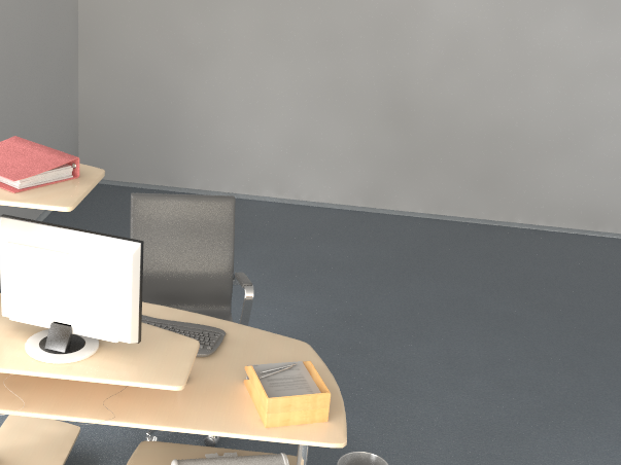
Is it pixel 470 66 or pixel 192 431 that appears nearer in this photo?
pixel 192 431

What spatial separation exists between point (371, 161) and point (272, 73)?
3.48 ft

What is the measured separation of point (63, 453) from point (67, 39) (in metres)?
3.98

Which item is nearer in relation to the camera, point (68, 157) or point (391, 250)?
point (68, 157)

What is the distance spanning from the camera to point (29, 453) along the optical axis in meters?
3.84

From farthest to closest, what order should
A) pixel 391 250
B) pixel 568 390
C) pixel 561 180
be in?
pixel 561 180 → pixel 391 250 → pixel 568 390

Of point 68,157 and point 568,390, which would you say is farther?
point 568,390

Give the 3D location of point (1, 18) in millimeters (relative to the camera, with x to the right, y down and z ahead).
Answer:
(-1874, -1303, 5620)

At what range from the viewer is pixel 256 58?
7.20m

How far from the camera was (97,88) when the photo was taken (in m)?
7.36

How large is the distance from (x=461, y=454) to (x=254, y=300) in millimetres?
1879

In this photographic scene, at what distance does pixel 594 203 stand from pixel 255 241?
285 centimetres

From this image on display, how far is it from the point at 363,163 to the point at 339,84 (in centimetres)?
67

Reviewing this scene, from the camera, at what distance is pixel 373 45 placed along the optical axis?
280 inches

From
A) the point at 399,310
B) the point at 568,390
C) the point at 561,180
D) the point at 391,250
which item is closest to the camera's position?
the point at 568,390

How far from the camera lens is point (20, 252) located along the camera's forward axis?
3.11 meters

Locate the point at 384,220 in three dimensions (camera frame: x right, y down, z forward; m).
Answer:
(0.60, -0.10, 7.38)

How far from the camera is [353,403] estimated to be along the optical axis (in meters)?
4.69

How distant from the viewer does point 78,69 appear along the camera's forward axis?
731cm

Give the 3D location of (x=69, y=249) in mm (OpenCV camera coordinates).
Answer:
(-803, 57, 3070)

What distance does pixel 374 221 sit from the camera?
7.34 meters

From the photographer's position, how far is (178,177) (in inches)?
298

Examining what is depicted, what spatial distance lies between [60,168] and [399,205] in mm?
4784
